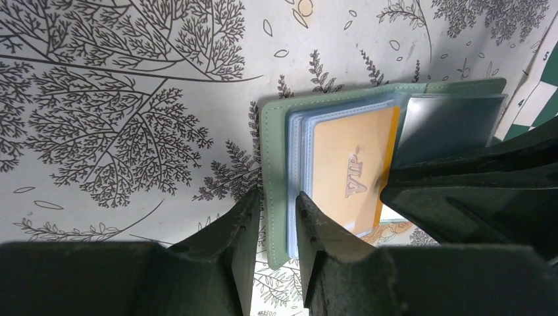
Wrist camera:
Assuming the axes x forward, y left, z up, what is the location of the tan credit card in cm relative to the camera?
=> 15.2, -3.9, 1.2
